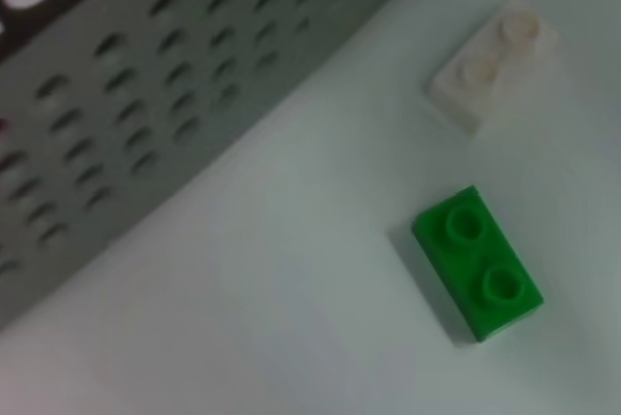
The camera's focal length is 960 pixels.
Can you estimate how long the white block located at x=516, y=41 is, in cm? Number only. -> 3.2
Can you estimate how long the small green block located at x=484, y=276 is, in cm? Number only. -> 3.1
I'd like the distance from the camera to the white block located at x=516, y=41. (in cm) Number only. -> 22.4
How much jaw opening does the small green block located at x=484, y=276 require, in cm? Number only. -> 1.7
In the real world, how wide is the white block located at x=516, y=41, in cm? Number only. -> 1.5
